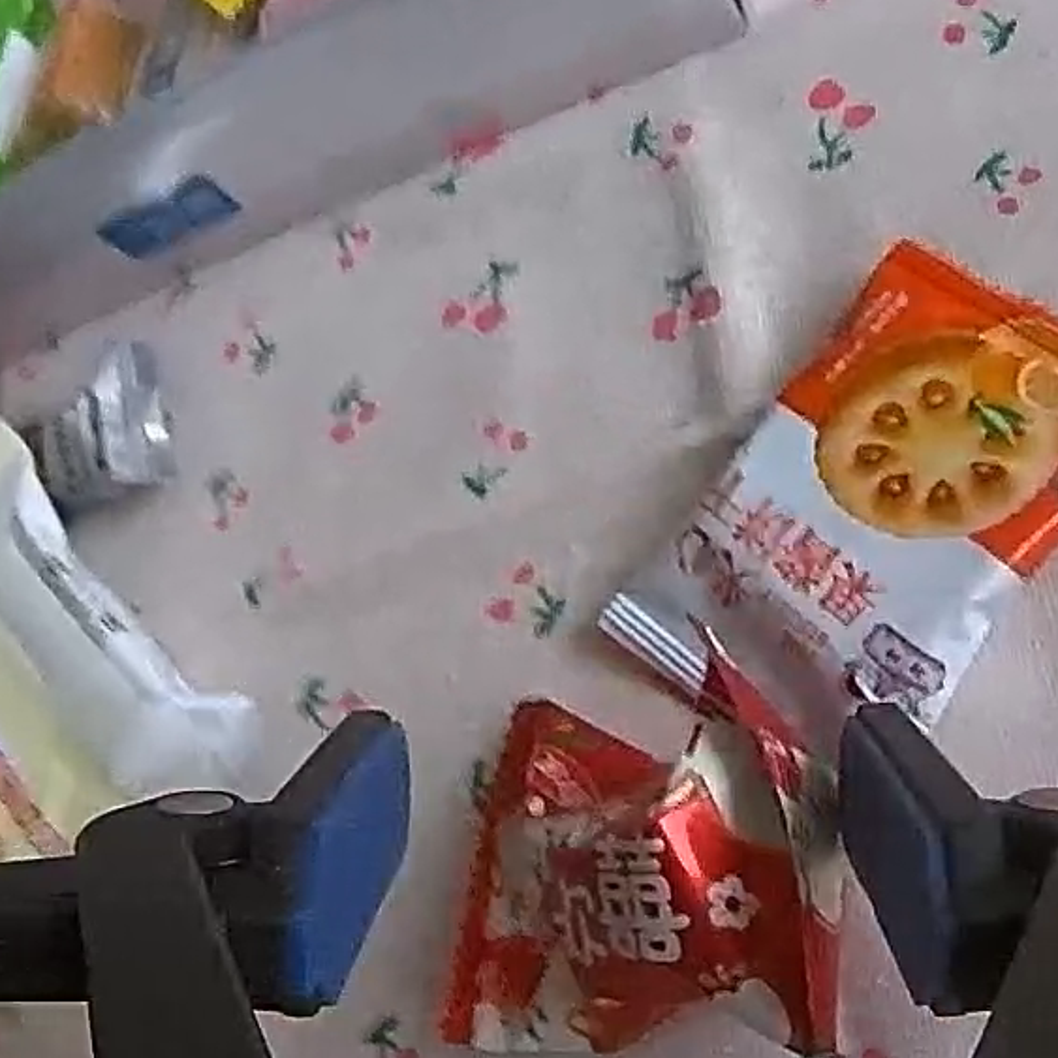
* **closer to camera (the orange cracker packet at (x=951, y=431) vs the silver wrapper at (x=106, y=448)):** the orange cracker packet
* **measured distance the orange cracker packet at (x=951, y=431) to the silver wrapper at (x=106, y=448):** 6.5 in
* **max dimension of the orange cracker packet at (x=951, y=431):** 2.5 in
